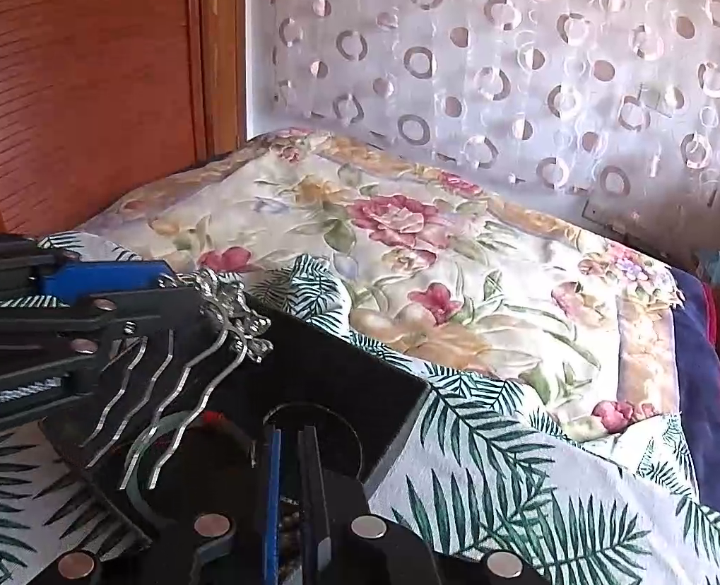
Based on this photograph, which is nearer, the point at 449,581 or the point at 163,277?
the point at 449,581

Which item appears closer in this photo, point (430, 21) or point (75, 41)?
point (75, 41)

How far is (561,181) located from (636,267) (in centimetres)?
82.8

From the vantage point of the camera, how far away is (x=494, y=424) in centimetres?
24.6

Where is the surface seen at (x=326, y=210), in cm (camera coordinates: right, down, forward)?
(-7.7, -19.4, 102.2)

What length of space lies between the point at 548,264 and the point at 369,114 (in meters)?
1.297

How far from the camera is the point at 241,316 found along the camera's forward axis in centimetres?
18.5

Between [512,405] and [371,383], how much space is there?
442 millimetres

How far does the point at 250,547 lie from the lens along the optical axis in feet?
0.229

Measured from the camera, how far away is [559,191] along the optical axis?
176.9 centimetres

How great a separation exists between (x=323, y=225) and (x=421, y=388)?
80.3 centimetres

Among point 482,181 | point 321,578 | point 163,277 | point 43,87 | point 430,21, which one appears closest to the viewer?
point 321,578

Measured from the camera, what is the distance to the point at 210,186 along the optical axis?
38.46 inches

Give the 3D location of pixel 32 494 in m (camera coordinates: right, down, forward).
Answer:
(-0.173, 0.107, 0.166)

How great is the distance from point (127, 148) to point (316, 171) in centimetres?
51.6

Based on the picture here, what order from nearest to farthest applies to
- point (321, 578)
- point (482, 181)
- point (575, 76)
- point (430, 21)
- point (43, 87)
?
point (321, 578), point (43, 87), point (575, 76), point (430, 21), point (482, 181)

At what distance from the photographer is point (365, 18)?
1682mm

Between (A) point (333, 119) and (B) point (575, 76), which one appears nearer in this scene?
(B) point (575, 76)

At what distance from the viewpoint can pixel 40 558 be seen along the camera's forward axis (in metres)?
0.140

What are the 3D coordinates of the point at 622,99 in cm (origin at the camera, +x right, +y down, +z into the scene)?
(110.9, -80.1, 142.6)

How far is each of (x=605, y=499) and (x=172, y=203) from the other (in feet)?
3.075

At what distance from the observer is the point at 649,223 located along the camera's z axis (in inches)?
63.62

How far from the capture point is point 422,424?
242mm
